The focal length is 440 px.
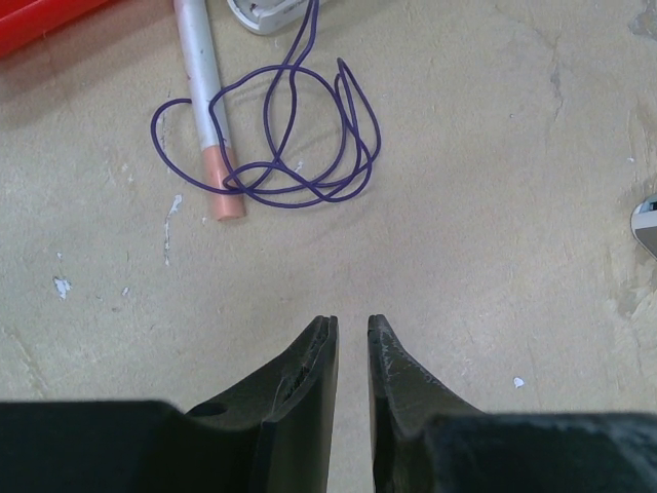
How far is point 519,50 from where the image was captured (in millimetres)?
231

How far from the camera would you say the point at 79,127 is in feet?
0.635

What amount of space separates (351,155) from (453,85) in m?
0.067

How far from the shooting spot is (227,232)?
0.199 m

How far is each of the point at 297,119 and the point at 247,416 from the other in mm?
163

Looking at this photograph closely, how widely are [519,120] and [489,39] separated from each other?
0.152ft

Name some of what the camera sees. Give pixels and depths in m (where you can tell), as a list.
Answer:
- white pen (202, 103): 0.191 m
- dark purple cable (287, 195)

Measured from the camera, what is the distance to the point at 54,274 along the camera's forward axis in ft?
0.616

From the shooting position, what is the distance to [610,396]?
0.734 feet

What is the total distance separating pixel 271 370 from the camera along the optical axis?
0.095m

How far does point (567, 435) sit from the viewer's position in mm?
30

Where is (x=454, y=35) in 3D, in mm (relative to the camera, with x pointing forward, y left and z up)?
(225, -66, 110)

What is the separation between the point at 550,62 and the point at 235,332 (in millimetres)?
219

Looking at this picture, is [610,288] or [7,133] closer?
[7,133]

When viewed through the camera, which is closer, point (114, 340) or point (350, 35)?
point (114, 340)

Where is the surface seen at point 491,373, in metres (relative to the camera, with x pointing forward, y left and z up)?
(0.214, -0.082, -0.064)

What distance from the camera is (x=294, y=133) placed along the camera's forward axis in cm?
20.8
